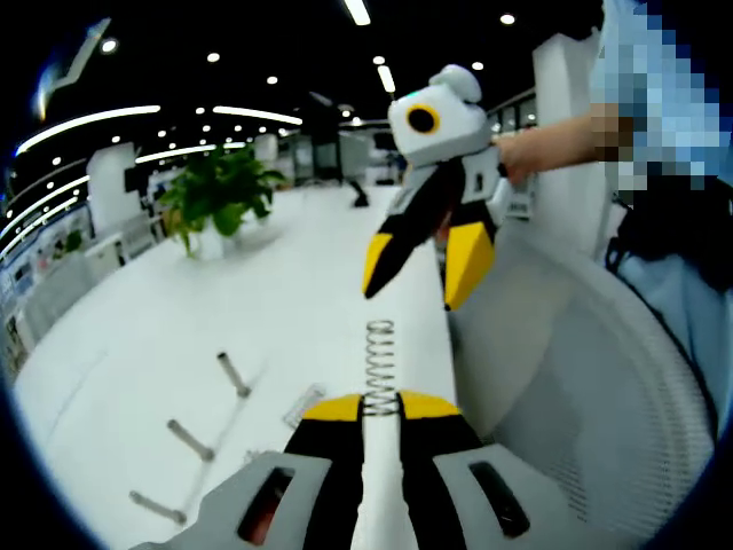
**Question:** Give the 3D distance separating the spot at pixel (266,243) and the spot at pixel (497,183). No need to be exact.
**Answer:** Measured point to point, the spot at pixel (266,243) and the spot at pixel (497,183) are 63cm apart.

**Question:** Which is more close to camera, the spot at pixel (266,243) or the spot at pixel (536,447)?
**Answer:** Of the spot at pixel (266,243) and the spot at pixel (536,447), the one in front from the camera's view is the spot at pixel (536,447).

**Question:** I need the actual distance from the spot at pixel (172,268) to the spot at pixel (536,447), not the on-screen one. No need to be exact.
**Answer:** The real-world distance between the spot at pixel (172,268) and the spot at pixel (536,447) is approximately 83cm.

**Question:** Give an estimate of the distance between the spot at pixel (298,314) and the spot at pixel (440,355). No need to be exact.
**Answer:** The Euclidean distance from the spot at pixel (298,314) to the spot at pixel (440,355) measures 21cm.

